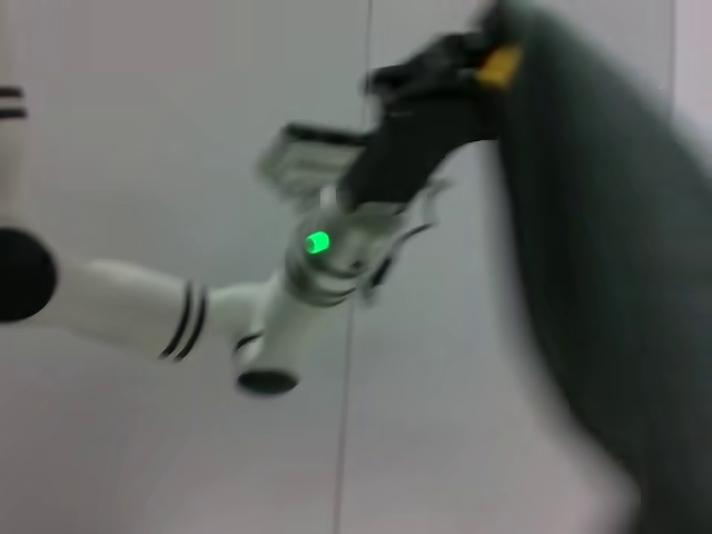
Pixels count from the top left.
Question: Along the viewing direction, how far away is the spot at (156, 215)? Reply in plain English.
Answer: Approximately 73.4 cm.

Question: Based on this photo, what's the distance between the spot at (391, 424) and the spot at (585, 486)? Reply in plain English.
Answer: roughly 25.7 cm

Question: I'd like the distance from the camera to the spot at (269, 76). Reply in plain English.
Answer: The spot at (269, 76) sits about 74.8 cm away.

Question: Taking depth into account, what's the distance between the spot at (333, 401) and the spot at (315, 508)? Reply in plain English.
Answer: My estimate is 12.8 cm.

